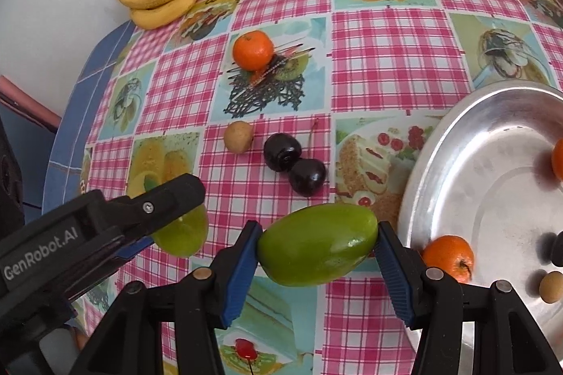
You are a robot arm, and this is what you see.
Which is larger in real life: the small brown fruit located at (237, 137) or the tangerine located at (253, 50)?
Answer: the tangerine
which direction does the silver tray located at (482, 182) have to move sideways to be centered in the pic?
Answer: left
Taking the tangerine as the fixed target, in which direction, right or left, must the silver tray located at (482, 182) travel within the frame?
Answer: left
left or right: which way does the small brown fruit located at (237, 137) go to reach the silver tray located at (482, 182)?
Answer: right
